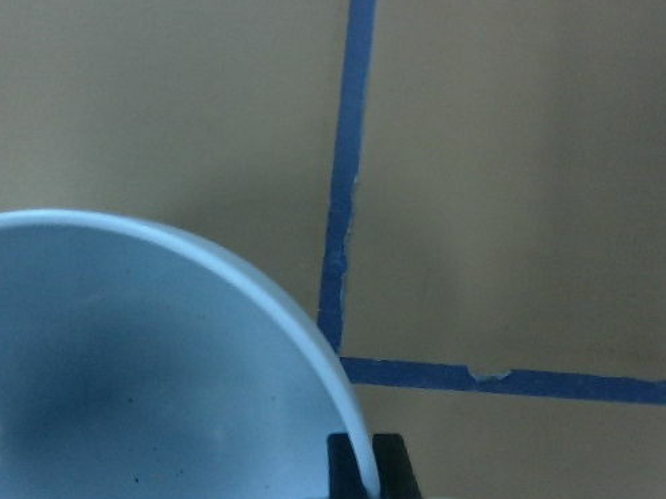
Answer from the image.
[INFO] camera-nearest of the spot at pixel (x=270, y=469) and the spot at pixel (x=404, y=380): spot at pixel (x=270, y=469)
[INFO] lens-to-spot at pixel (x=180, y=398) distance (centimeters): 18.5
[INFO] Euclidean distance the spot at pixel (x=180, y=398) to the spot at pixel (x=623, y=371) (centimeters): 16.8
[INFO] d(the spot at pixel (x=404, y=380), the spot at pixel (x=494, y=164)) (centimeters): 8.9
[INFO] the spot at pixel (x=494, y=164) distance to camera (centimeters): 24.0
